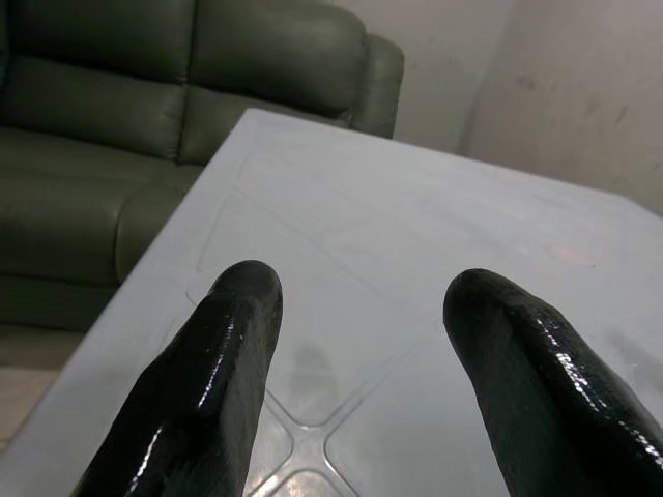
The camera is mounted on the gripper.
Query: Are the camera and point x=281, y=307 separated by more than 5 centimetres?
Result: Yep.
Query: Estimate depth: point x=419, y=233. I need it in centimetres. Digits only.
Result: 38
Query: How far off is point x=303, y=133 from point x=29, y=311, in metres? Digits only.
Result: 0.74
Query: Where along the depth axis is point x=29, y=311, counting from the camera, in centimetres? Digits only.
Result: 90
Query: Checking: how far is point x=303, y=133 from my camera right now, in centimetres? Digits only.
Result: 63
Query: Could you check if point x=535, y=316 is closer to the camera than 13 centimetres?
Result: Yep.
